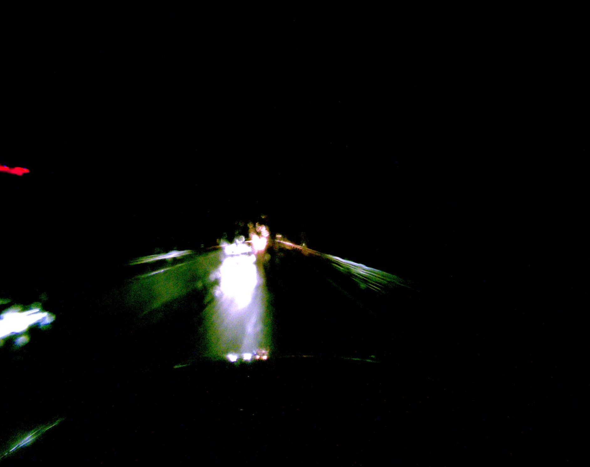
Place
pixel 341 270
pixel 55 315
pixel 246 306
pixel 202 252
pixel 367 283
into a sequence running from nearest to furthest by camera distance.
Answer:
pixel 55 315, pixel 246 306, pixel 367 283, pixel 341 270, pixel 202 252

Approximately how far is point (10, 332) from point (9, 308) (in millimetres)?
276

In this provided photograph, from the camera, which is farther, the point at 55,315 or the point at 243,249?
the point at 243,249

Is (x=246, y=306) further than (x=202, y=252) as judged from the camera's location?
No

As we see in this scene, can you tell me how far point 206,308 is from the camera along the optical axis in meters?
6.64

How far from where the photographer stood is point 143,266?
6181 millimetres

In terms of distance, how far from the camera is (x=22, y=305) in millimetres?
3390

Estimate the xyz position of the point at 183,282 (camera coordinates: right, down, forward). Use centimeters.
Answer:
(-392, 171, 1051)

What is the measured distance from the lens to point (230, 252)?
26236 mm

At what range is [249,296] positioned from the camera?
7923 millimetres

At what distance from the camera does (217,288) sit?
9.31 m

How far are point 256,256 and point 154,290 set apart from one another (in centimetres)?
1993

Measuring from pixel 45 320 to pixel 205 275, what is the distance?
30.4 feet

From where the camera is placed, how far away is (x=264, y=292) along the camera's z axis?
27.8ft

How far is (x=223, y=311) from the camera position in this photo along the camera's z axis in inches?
256

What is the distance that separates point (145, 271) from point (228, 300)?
2.11m

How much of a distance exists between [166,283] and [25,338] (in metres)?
3.66

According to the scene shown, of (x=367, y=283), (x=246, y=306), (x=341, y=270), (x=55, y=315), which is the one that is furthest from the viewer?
(x=341, y=270)

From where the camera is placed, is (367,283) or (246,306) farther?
(367,283)

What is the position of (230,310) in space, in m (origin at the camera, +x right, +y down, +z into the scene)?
(-1.40, 1.65, 6.55)

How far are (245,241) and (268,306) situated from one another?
1995cm

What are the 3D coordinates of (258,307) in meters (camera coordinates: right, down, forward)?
(-0.83, 1.63, 6.75)

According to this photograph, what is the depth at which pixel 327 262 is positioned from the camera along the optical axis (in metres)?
15.1
